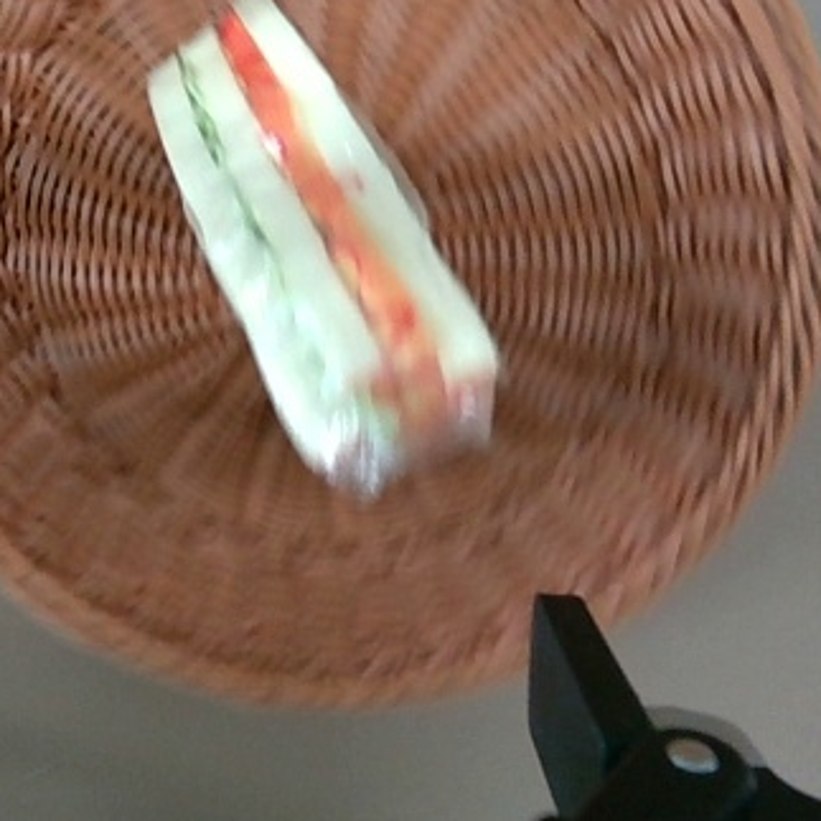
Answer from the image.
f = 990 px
Question: Horizontal and vertical move so the jaws point at the basket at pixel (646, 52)?
(A) 110 mm to the right, 101 mm down (B) 110 mm to the left, 101 mm down (C) 110 mm to the left, 101 mm up (D) 110 mm to the right, 101 mm up
Answer: D

Question: Measured only along the gripper's pointing direction, how far away from the fingertips is the basket?
(A) 100 mm (B) 67 mm (C) 148 mm
Answer: C

